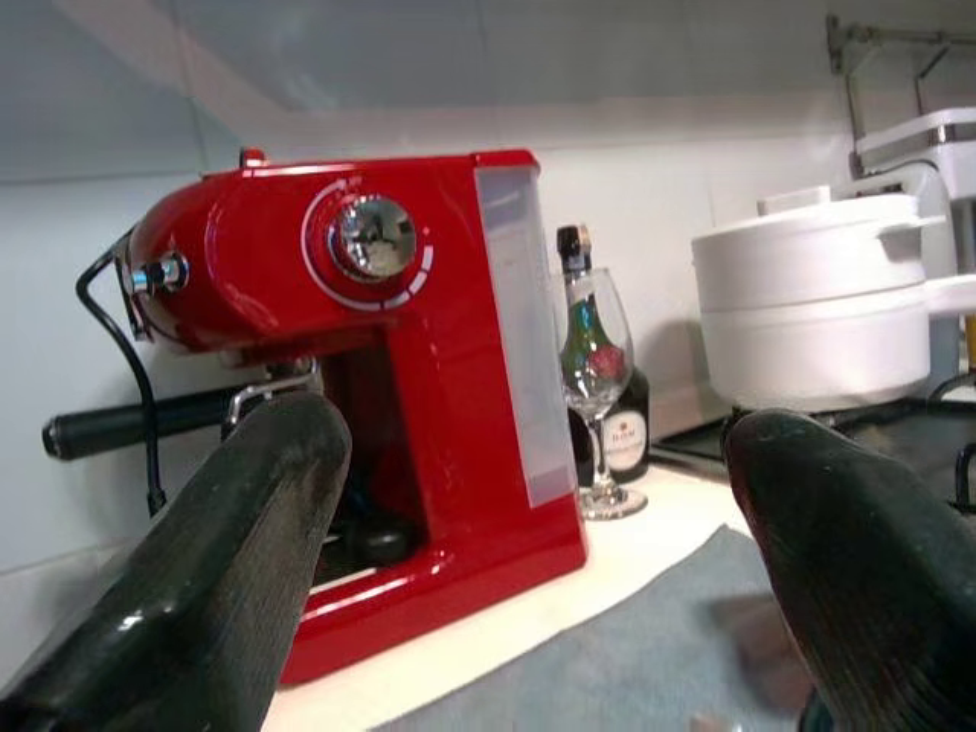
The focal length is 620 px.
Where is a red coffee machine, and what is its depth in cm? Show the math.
Location: (385, 282)
Opposite edges: (301, 165), (484, 606)
Size in pixels = √((484 − 301)² + (606 − 165)²) = 477 px
Actual size ≈ 28.5 cm
Depth = focal length × actual size / size in pixels = 620 × 28.5 / 477 = 37.0 cm
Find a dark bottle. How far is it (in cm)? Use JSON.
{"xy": [626, 423], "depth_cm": 57.1}
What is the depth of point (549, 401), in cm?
41.9
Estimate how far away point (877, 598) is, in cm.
6.4
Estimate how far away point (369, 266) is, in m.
0.340
